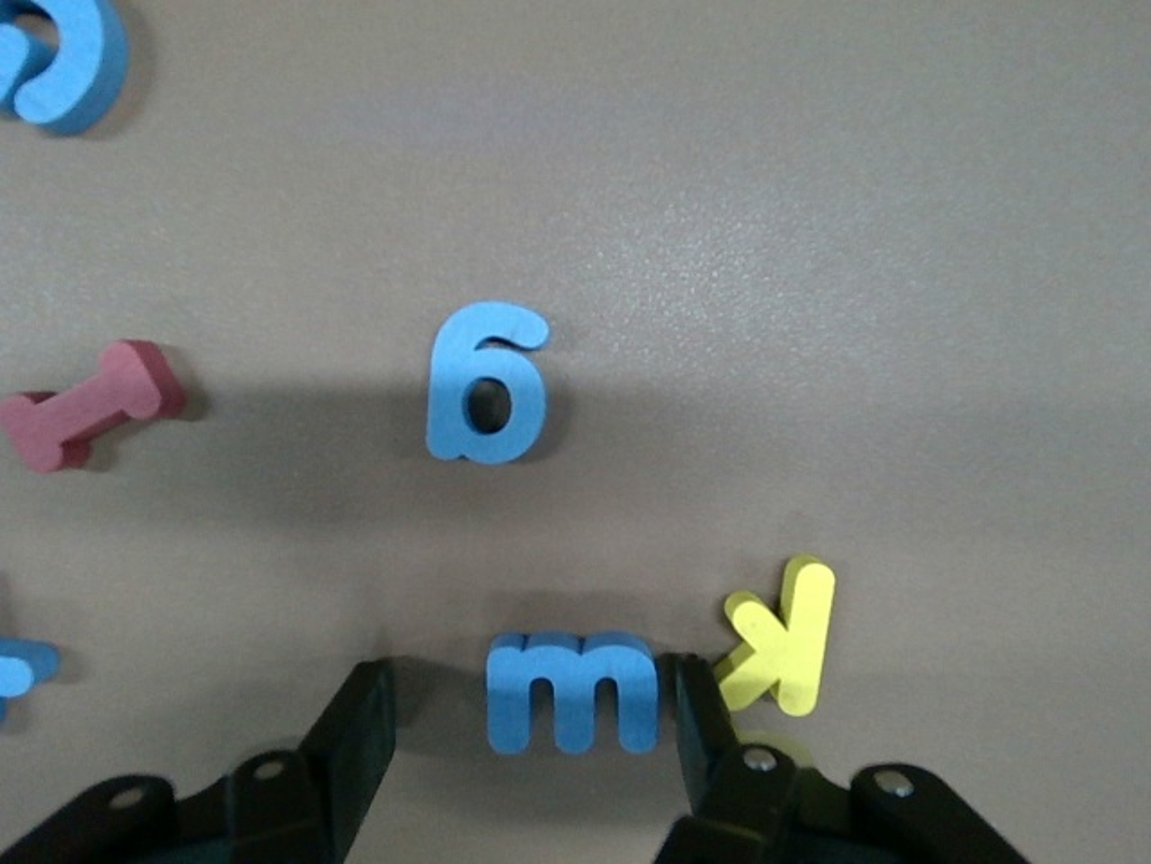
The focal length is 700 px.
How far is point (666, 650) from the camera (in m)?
0.153
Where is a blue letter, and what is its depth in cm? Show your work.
Location: (569, 661)
Edge pixels: (572, 636), (572, 753)
Size in the image = 753 - 636 = 117 px
Physical size: about 2.5 cm
Distance from the camera = focal length * physical size / size in the image = 700 * 2.5 / 117 = 15.0 cm
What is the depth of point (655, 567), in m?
0.151
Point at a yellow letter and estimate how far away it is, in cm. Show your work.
Location: (777, 657)
Edge pixels: (734, 627), (825, 640)
Size in the image = sqrt((825 - 734)^2 + (640 - 627)^2) = 92 px
Physical size: about 1.9 cm
Distance from the camera = focal length * physical size / size in the image = 700 * 1.9 / 92 = 14.5 cm
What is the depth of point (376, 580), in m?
0.151
